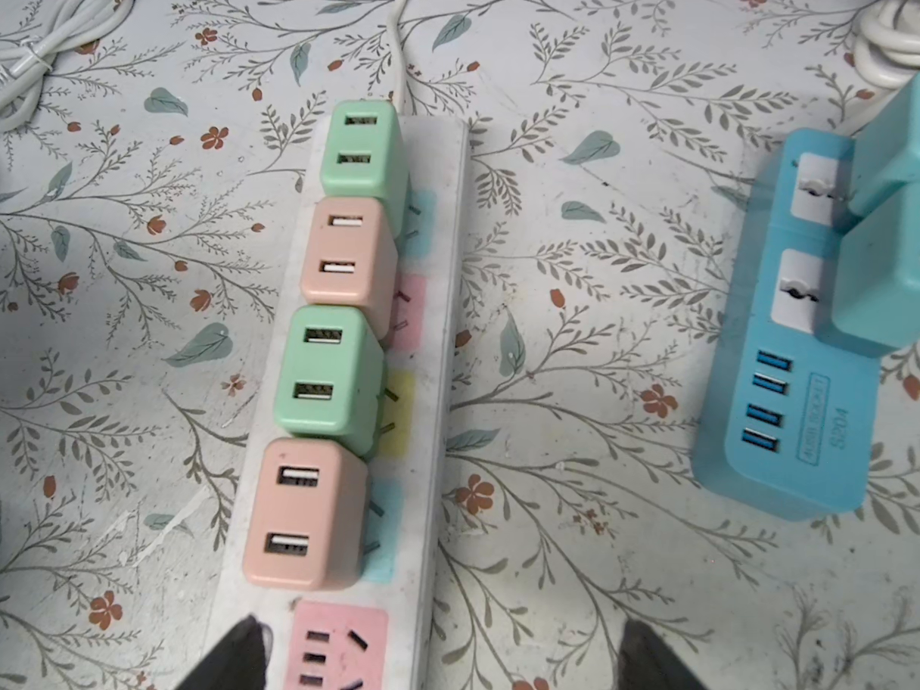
The way the white power strip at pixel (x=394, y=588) must go, vertically in the frame, to land at the teal socket block at pixel (x=334, y=364) is up.
As seen in the photo, from the gripper the teal socket block at pixel (x=334, y=364) is off to the left.
Direction to move the gripper sideways, away from the white power strip: right.
